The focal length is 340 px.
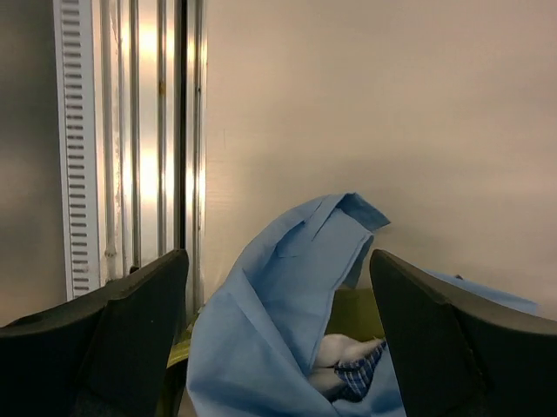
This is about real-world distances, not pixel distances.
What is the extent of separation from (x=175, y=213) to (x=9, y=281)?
0.214 metres

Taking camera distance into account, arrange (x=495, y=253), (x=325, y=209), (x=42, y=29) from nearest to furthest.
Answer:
(x=325, y=209) < (x=42, y=29) < (x=495, y=253)

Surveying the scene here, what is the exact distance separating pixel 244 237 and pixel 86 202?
18.5 cm

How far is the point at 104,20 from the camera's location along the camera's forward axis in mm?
359

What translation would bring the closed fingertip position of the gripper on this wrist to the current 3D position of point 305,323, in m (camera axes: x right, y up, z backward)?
(0.017, -0.057, -0.083)

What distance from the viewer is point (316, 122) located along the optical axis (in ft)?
1.250

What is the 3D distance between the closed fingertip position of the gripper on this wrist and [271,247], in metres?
0.125

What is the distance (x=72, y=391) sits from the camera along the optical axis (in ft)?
0.228

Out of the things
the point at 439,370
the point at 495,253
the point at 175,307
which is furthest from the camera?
the point at 495,253

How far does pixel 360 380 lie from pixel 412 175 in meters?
0.249

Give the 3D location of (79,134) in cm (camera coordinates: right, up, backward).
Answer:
(-22.5, 8.7, -37.5)

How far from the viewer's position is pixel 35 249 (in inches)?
15.45

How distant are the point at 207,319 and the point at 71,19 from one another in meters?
0.352

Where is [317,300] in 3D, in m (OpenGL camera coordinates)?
(0.025, -0.063, -0.242)

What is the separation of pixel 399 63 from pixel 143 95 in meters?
0.285

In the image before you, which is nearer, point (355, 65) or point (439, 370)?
point (439, 370)

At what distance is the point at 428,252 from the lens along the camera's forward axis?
1.336ft

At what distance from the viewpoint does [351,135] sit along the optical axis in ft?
1.260

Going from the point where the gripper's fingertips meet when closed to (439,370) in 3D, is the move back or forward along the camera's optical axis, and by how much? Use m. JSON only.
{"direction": "back", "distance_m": 0.063}

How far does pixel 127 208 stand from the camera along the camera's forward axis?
1.277 ft

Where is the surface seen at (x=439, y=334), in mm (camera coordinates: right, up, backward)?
(40, -31, -86)

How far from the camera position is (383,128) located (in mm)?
384

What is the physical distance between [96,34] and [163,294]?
0.361 metres

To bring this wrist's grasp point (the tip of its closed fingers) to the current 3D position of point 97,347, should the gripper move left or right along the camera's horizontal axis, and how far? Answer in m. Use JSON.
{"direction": "left", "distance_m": 0.041}

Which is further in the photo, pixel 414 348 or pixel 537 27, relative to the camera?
pixel 537 27

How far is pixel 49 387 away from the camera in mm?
63

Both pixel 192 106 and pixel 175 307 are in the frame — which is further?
pixel 192 106
